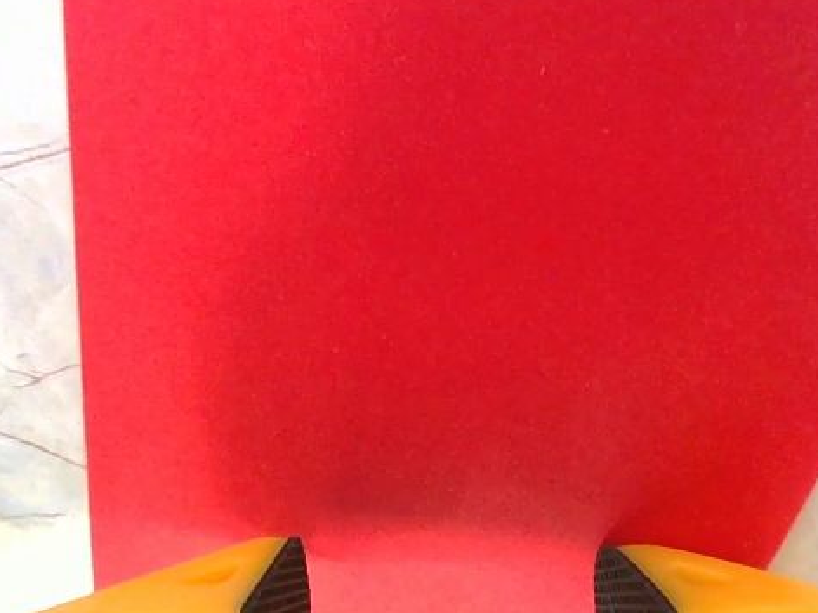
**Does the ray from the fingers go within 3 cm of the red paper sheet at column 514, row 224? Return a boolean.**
False

